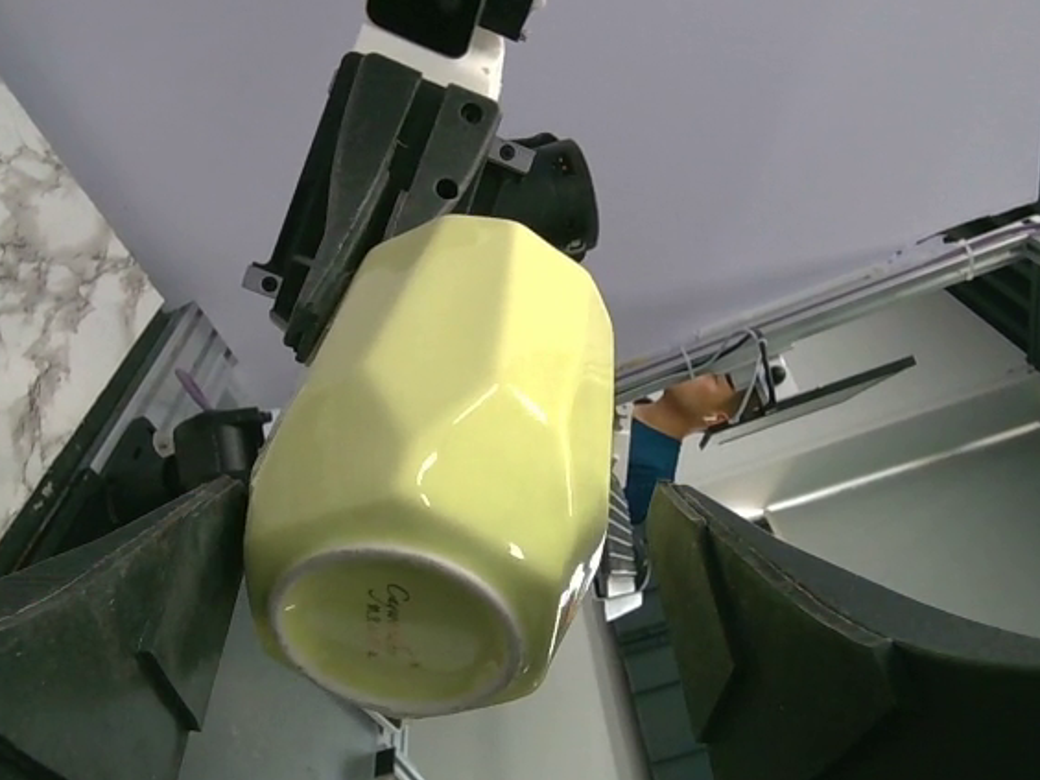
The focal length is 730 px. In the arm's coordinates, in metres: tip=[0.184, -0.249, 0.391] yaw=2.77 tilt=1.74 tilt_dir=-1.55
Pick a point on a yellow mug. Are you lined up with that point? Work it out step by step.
Yellow mug: at (430, 500)
Spot straight below the gripper: (447, 498)
Gap right in the picture: about -0.015 m
Gap up in the picture: about -0.024 m
Picture right, in the arm's axes = (cos(yaw), sin(yaw)) = (cos(2.77), sin(2.77)) = (-0.932, 0.363)
Picture up, in the arm's axes = (-sin(yaw), cos(yaw)) = (-0.363, -0.932)
Move = gap right * picture right + gap up * picture up = -0.015 * (-0.932, 0.363) + (-0.024) * (-0.363, -0.932) = (0.023, 0.017) m
Target = tip + move = (0.184, -0.249) + (0.023, 0.017) = (0.207, -0.232) m
Distance to move = sqrt(0.023^2 + 0.017^2) = 0.029 m
Lined up (within 0.02 m)? 0.029 >= 0.02, so no
